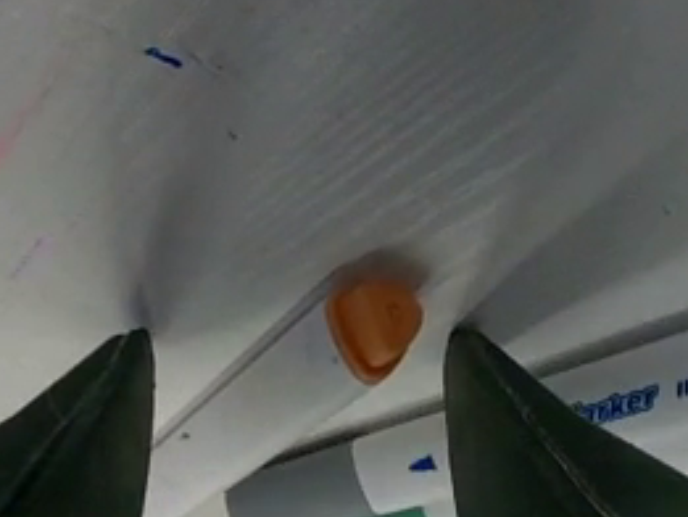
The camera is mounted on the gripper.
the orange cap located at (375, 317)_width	1.2 cm
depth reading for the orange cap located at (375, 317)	13.4 cm
